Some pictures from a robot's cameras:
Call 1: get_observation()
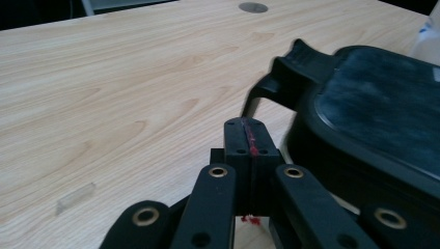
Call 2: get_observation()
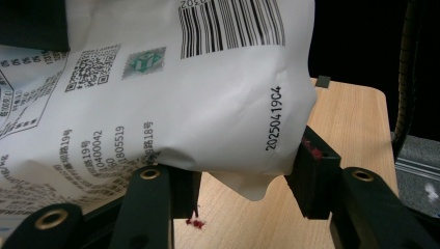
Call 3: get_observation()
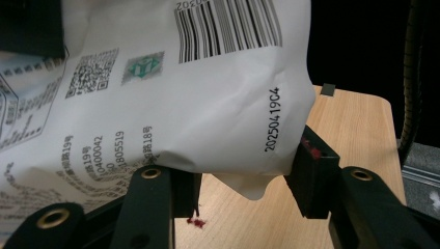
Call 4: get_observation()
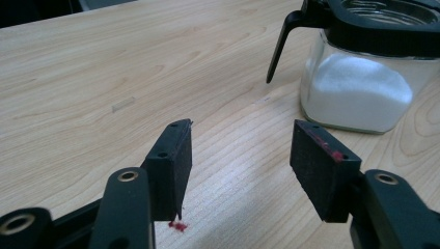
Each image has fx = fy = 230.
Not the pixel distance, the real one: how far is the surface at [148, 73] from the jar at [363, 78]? It's about 194 mm.
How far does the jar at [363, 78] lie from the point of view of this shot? Maybe 149 mm.
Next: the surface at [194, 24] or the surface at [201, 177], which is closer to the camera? the surface at [201, 177]
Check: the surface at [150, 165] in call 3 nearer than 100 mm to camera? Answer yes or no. yes
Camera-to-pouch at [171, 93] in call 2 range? Depth: 67 mm.
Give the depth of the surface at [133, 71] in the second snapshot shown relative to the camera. The surface at [133, 71] in the second snapshot shown sits about 74 mm away.
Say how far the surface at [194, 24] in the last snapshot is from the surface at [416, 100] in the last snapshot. They're about 281 mm apart.
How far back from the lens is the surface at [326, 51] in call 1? It's roughly 279 mm from the lens.
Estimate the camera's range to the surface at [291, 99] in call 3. 63 mm.
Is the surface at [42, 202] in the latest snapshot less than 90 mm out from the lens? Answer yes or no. no
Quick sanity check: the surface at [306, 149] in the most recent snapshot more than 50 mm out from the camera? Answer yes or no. yes
